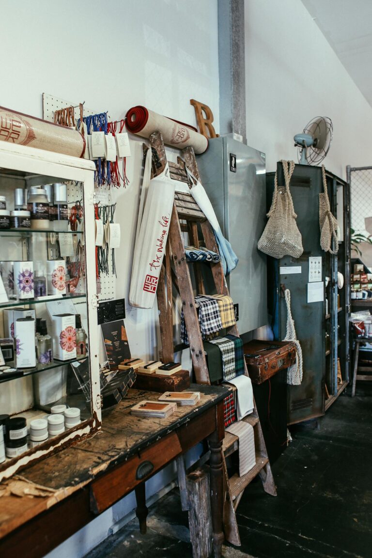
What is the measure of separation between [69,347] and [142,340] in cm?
92

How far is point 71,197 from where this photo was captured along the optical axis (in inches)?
59.2

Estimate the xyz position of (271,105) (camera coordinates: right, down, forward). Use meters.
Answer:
(0.77, -1.58, 3.88)

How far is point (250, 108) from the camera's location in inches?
138

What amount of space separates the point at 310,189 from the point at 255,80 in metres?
1.05

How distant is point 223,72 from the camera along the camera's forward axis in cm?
309

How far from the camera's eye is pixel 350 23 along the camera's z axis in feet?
15.8

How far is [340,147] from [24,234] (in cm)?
532

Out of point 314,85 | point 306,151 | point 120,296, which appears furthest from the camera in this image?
point 314,85

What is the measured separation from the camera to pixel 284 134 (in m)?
4.17

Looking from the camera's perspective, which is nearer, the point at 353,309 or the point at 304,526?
the point at 304,526

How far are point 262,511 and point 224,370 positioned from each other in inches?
33.1

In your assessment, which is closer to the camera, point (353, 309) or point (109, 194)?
point (109, 194)

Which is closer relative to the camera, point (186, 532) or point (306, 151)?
point (186, 532)

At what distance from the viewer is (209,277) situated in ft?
9.26

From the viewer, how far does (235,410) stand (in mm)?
2410

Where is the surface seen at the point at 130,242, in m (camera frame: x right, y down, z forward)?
(-0.30, -0.19, 2.30)

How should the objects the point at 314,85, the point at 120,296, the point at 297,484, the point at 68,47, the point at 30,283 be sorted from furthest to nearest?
the point at 314,85
the point at 297,484
the point at 120,296
the point at 68,47
the point at 30,283

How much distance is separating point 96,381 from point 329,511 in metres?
1.70

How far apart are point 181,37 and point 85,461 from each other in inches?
99.6

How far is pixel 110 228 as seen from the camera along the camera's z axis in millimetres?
2033

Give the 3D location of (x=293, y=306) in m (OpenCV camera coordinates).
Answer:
(0.86, 0.22, 3.40)

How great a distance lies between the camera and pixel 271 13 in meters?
3.87
